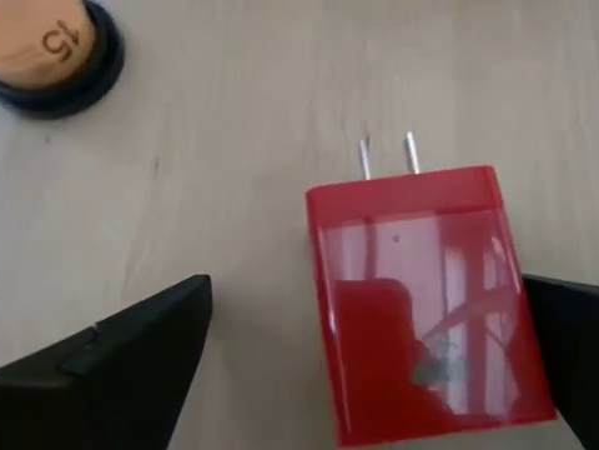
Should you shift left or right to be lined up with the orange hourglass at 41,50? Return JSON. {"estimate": "left"}
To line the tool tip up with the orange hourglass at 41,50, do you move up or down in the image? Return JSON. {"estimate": "up"}
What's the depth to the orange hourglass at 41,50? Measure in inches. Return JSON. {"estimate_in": 4.5}
